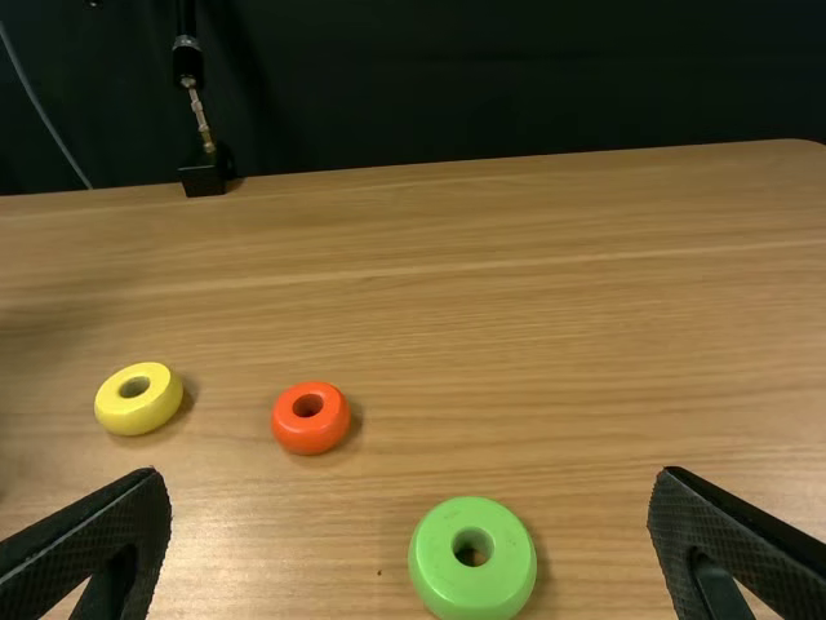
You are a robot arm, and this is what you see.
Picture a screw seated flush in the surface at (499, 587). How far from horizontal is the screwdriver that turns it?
88°
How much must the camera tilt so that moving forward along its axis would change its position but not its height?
37°
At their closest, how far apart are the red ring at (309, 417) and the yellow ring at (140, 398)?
0.067 m
